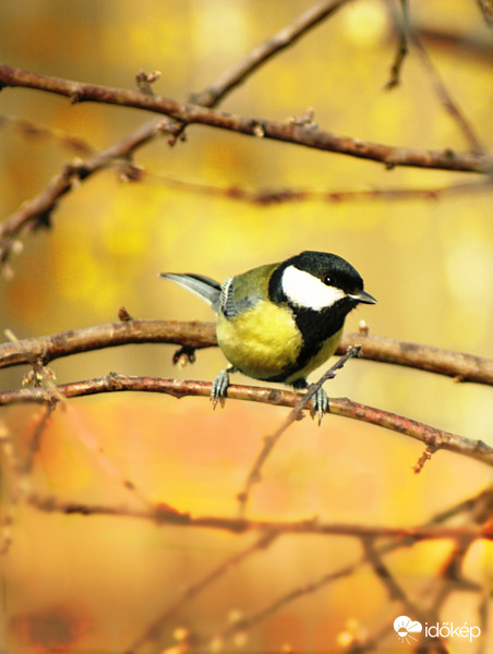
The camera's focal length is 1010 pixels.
Operator: What distance is the great tit from the camera at? I need it in centimeters. Tell me briefly.
Robot: 34.7 cm from the camera.
Operator: At what distance from the camera does the point at (87, 523) appear? I need it in centimeters. Tell me briefly.
Robot: Looks like 22.7 cm.
Operator: Work out how far the point at (0, 460) is from the camera's viewpoint. I need it in centimeters. Tell me briefly.
Robot: 23.2 cm, roughly.
